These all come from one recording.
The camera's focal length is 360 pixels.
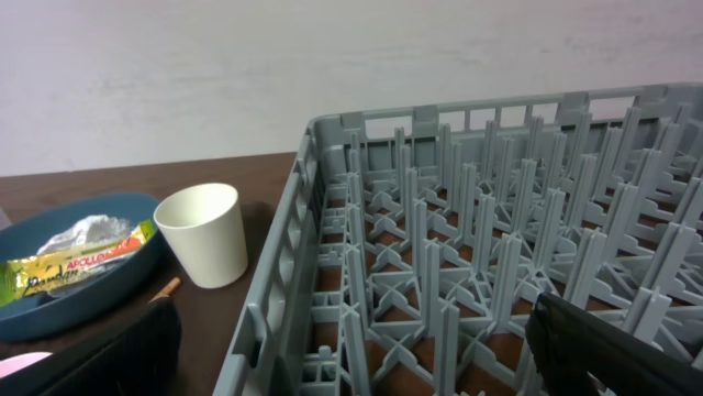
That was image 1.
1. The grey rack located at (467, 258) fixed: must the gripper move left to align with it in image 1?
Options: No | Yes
No
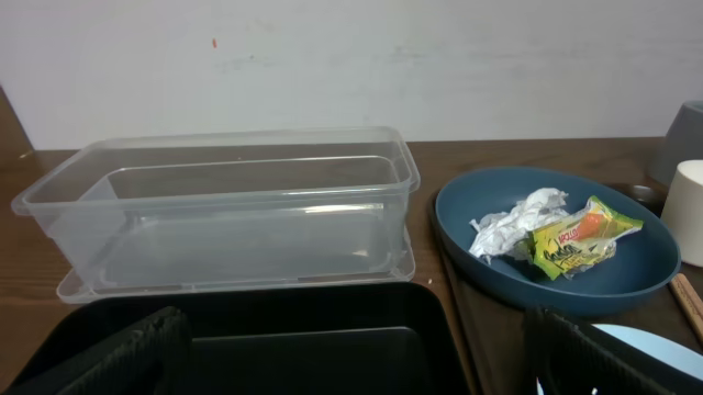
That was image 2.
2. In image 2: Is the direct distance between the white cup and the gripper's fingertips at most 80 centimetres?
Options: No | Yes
Yes
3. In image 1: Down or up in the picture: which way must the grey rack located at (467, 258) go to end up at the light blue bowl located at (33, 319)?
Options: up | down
down
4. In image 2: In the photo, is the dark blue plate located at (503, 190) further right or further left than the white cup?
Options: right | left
left
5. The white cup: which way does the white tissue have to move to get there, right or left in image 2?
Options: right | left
right
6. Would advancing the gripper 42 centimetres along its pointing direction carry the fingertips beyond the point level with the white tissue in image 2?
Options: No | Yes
Yes
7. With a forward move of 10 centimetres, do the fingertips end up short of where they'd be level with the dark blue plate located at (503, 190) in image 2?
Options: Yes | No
Yes
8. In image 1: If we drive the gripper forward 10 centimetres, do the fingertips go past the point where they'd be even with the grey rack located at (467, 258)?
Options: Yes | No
No
